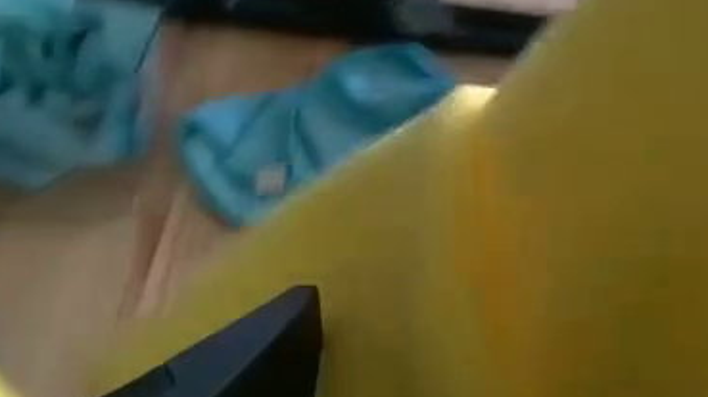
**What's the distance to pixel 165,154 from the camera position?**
about 49.6 cm

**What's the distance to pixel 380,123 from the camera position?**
about 49.8 cm

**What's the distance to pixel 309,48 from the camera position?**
about 61.6 cm

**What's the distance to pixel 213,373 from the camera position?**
about 7.4 cm

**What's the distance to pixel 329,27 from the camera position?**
about 62.3 cm

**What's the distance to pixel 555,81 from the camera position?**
about 9.0 cm

